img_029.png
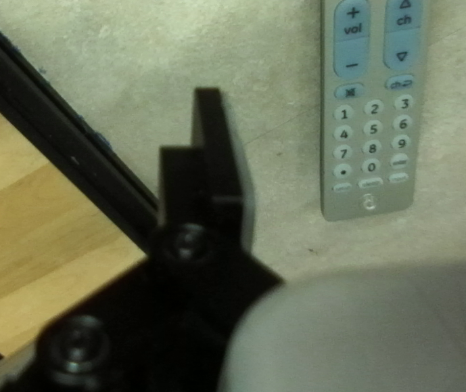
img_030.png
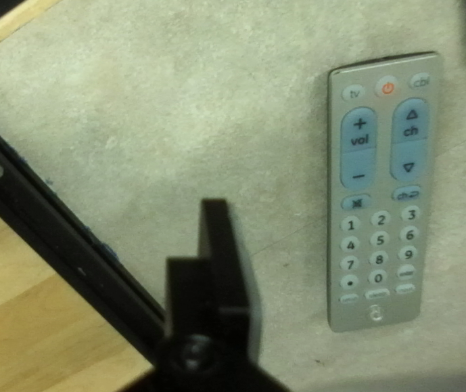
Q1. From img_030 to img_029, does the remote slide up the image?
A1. Yes

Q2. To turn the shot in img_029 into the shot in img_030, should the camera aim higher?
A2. Yes

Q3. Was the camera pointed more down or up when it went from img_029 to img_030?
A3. Up

